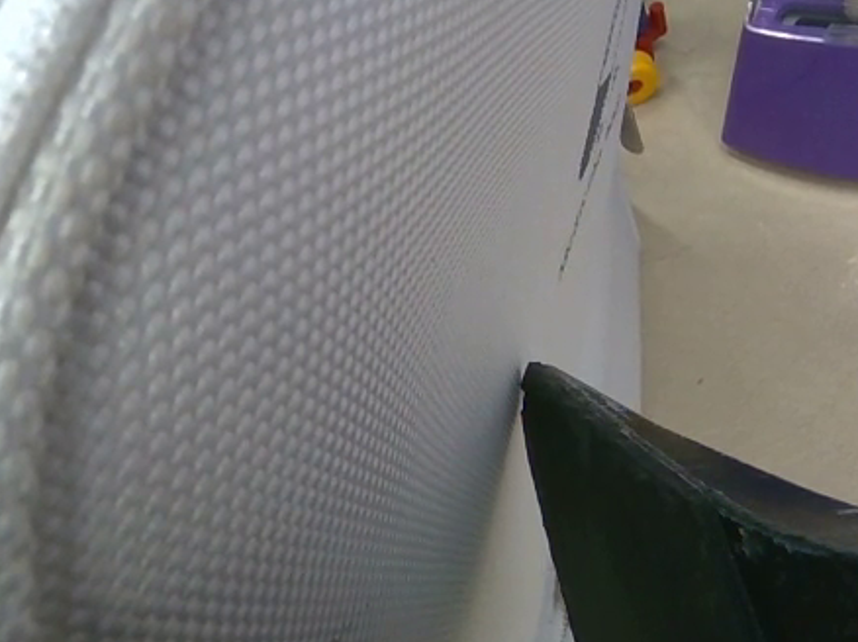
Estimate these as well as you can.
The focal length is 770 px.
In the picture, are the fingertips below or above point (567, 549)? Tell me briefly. The fingertips appear above point (567, 549) in the picture.
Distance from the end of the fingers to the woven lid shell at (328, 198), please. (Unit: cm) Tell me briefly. About 8.6 cm straight-line.
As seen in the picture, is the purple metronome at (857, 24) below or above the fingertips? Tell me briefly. In the picture, the purple metronome at (857, 24) is above the fingertips.
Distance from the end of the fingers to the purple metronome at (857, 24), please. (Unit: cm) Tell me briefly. About 25.7 cm straight-line.
